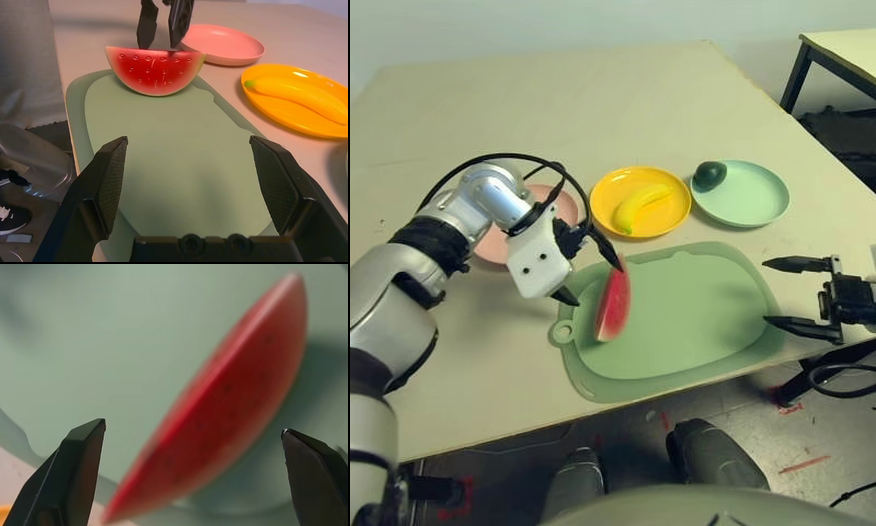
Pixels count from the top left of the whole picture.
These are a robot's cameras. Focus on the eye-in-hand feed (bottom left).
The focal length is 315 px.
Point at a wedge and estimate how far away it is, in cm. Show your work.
Position in the image: (231, 397)
Endpoints: (143, 512), (306, 303)
Span in the image = sqrt((306 - 143)^2 + (512 - 303)^2) = 265 px
True span: about 11.9 cm
Distance from the camera = focal length * true span / span in the image = 315 * 11.9 / 265 = 14.1 cm
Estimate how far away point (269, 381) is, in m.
0.13
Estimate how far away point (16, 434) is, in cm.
28.5
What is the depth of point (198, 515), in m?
0.20
